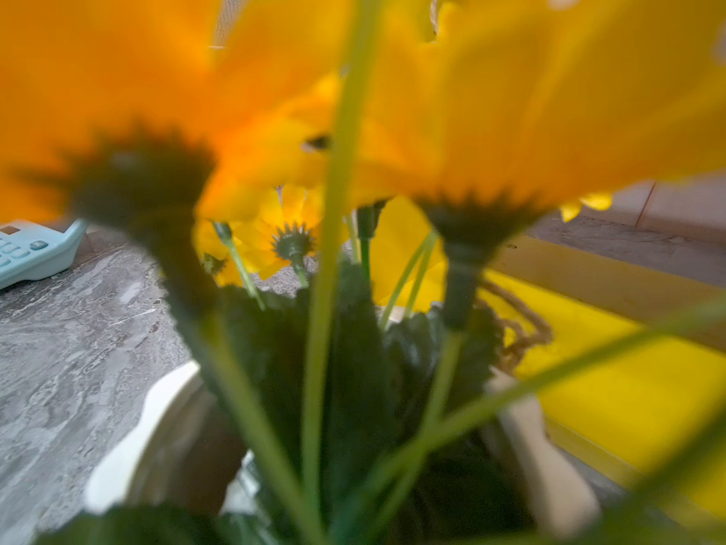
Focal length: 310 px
Question: what is distance of the point at [4, 312] to the camera
(A) 74 millimetres
(B) 219 millimetres
(C) 127 millimetres
Answer: (B)

Question: Determine whether the point at [50, 266] is positioned farther from the camera than the point at [203, 458].
(A) No
(B) Yes
Answer: (B)

Question: Quick one: depth of the point at [47, 324]?
(A) 442 millimetres
(B) 208 millimetres
(C) 98 millimetres
(D) 939 millimetres
Answer: (B)

Question: Depth to the point at [670, 203], please.
(A) 650 millimetres
(B) 364 millimetres
(C) 204 millimetres
Answer: (B)

